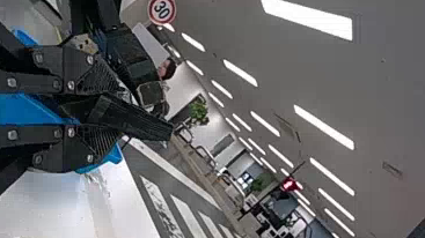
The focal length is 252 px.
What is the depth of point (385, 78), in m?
2.509
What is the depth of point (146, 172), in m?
3.692
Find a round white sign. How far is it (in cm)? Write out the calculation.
Position in the image: (162, 8)
Endpoints: (147, 9), (175, 9)
Apparent span = 175 − 147 = 28 px
True span ≈ 41.6 cm
Distance = focal length × true span ÷ apparent span = 252 × 41.6 ÷ 28 = 374.4 cm
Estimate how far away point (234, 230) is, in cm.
609.9
